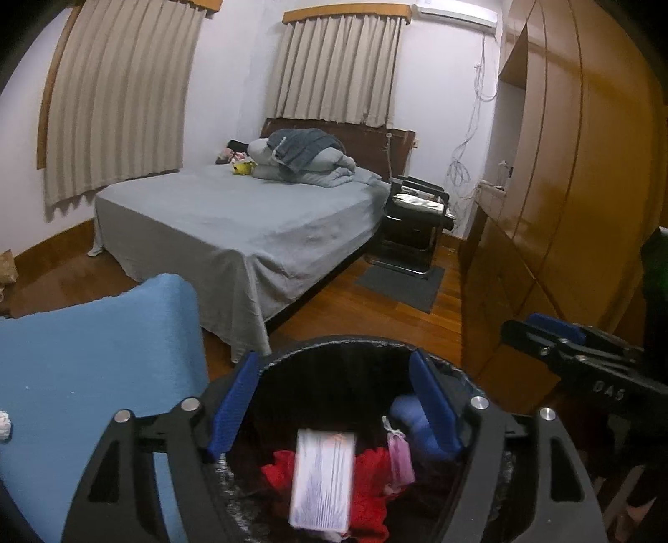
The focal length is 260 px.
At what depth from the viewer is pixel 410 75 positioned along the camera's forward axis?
1783 millimetres

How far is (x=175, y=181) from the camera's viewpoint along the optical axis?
56.38 inches

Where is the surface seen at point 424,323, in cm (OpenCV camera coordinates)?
(47.5, 20.2, 127.6)

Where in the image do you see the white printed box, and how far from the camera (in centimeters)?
(323,480), 25.7 centimeters

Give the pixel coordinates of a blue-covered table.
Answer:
(92,368)

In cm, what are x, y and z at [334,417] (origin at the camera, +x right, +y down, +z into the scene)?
(0.0, 19.4, 34.0)

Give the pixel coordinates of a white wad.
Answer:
(3, 423)

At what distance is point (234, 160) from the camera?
2.570 meters

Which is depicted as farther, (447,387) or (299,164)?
(299,164)

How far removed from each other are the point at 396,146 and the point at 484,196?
3.175 feet

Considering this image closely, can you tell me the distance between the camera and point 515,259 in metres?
0.770

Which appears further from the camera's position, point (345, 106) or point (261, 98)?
point (261, 98)

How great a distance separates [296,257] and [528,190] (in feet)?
3.211

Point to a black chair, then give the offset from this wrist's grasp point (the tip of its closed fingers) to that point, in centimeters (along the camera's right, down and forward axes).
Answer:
[417,217], offset (53.5, -46.1, 140.6)

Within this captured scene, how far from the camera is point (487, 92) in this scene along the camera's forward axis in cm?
155.9

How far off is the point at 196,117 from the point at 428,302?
2928 millimetres

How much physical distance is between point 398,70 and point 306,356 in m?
2.716

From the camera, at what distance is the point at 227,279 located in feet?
2.488

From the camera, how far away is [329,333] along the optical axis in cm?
111.1

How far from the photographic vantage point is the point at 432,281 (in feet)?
5.554

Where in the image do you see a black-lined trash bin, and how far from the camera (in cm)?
(334, 346), 33.2 cm

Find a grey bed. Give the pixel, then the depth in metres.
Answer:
[234,225], 0.810 metres

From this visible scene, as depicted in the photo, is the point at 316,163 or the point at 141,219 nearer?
the point at 141,219
